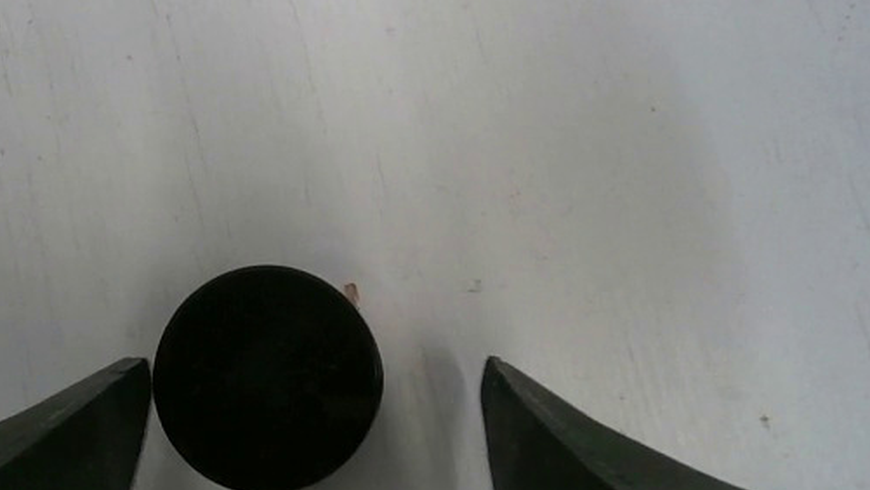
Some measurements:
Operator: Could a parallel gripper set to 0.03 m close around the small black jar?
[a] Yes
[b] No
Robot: b
